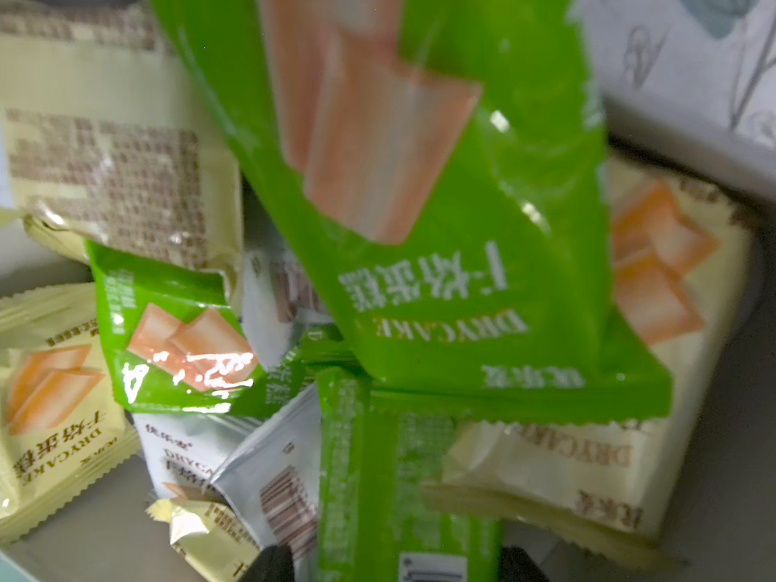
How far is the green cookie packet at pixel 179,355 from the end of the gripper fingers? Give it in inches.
3
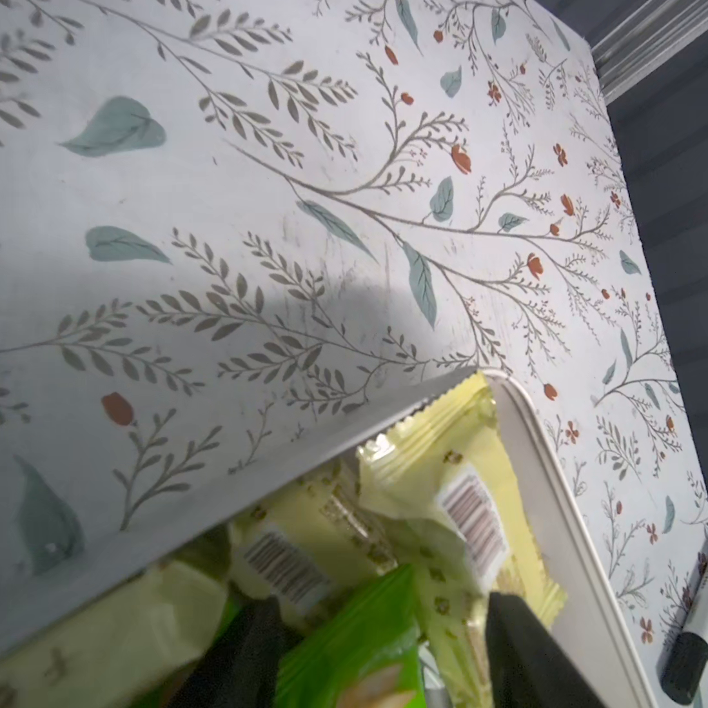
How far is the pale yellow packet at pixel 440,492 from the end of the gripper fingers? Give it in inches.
1
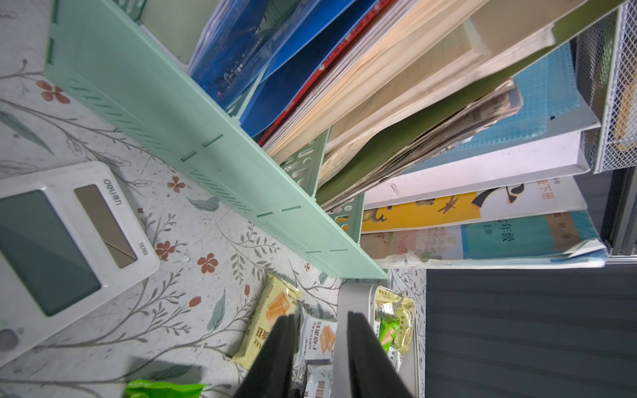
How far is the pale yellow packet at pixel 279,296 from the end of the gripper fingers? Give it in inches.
6
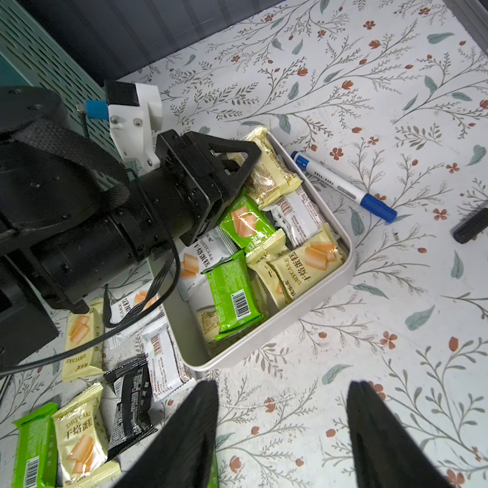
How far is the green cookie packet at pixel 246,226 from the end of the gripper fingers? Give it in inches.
9
